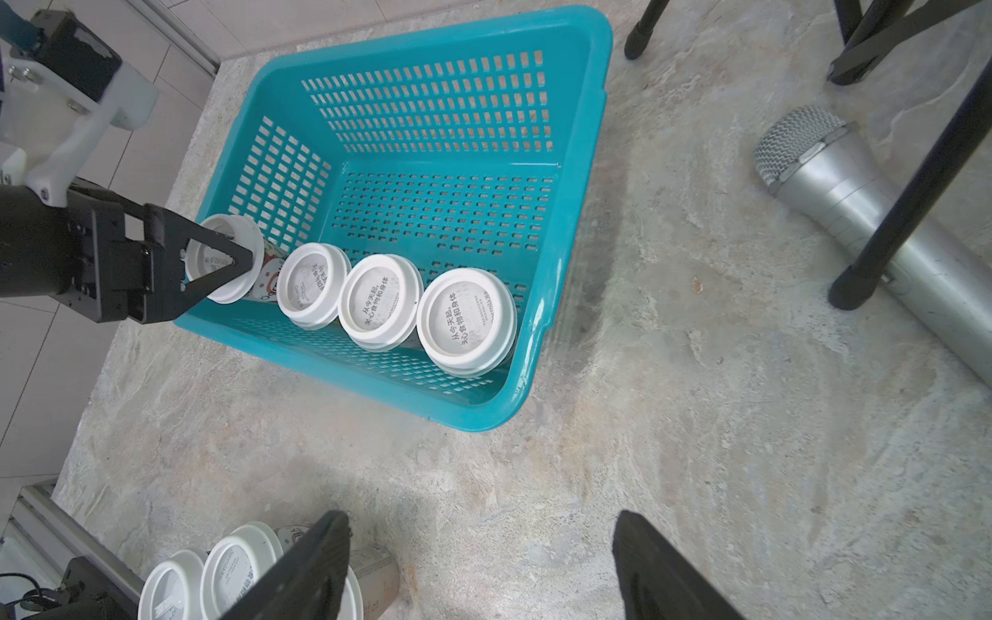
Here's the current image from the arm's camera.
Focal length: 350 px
Given the gripper's current pointing direction, how far ahead of the fingertips is the silver microphone at pixel <814, 162> (cm)? 17.4 cm
Which is nearer to the fingertips of the gripper, the teal basket at pixel <415, 145> or the white-lidded yogurt cup at pixel <318, 265>? The white-lidded yogurt cup
How far do I need to slide sideways to line up with the silver microphone at pixel <814, 162> (cm)? 20.4 cm right
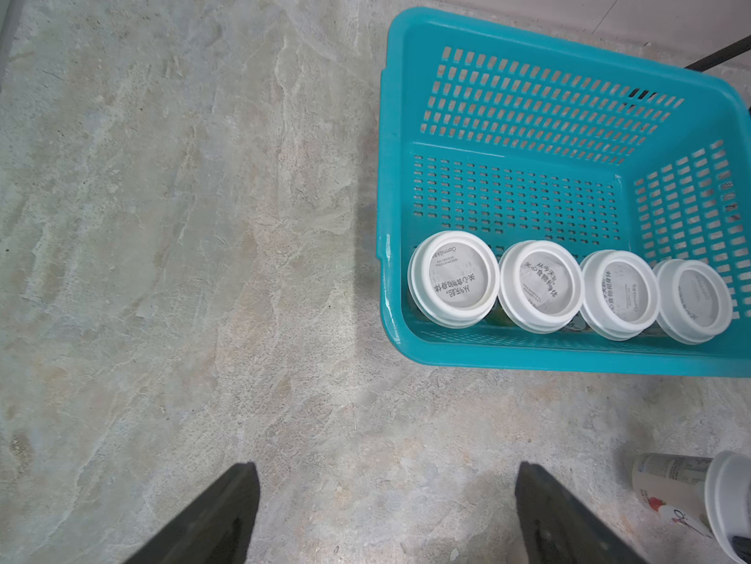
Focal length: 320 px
Given the gripper's current pointing direction, how far ahead of the fingertips is the white-lidded yogurt cup at pixel <453, 267> (cm)? 16.6 cm
How far do I need to slide sideways to line up with the white-lidded yogurt cup at pixel <453, 267> (cm)? 4.9 cm right
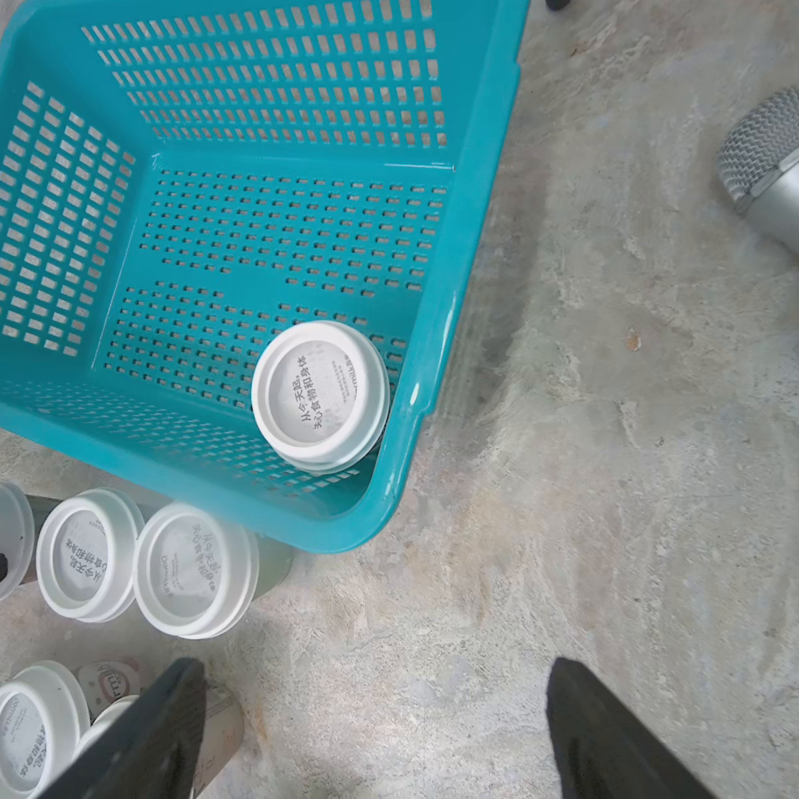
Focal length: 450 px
Given the gripper's current pointing direction, how far ahead of the fingertips is the teal basket at pixel <228, 168> (cm)? 34.5 cm
How far do I need to slide sideways to line up with the teal basket at pixel <228, 168> (cm)? 12.3 cm left
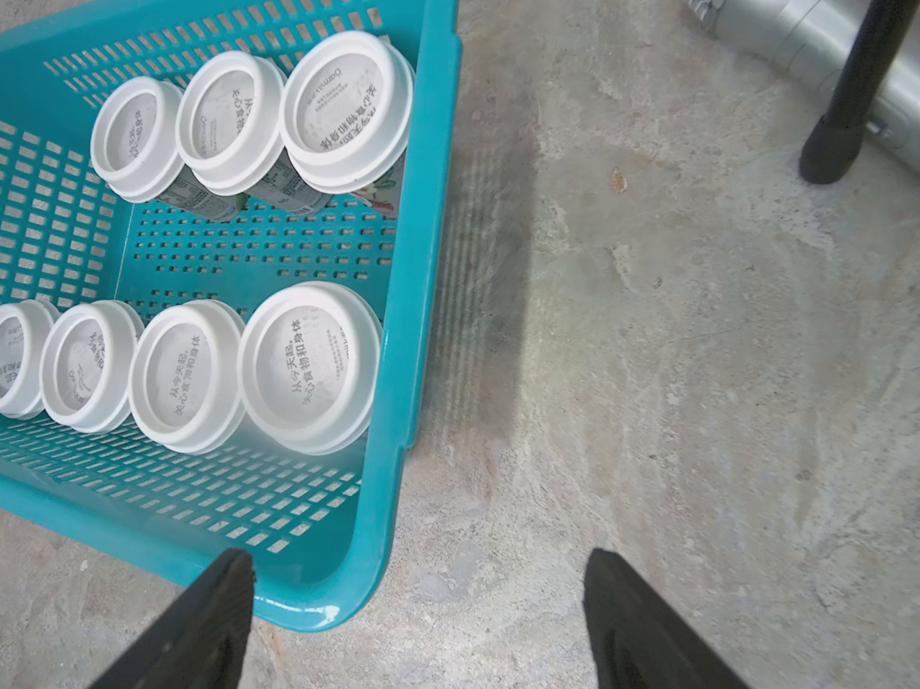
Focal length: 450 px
Given the gripper's current pointing direction, how far ahead of the fingertips is the yogurt cup at pixel <139, 164> (cm)? 20.7 cm
How far do I need to slide sideways to line up with the teal basket at pixel <33, 233> (cm)? 29.2 cm left
